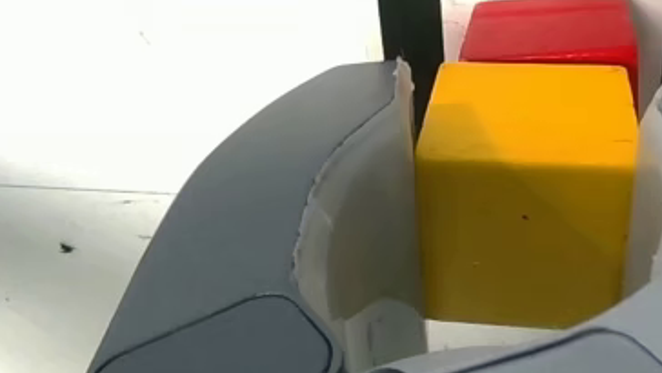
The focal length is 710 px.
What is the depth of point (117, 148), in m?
0.248
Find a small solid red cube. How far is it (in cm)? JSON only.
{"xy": [579, 28], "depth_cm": 17.1}
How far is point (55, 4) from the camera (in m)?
0.223
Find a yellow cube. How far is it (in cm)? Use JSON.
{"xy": [526, 155], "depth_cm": 12.2}
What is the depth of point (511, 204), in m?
0.124
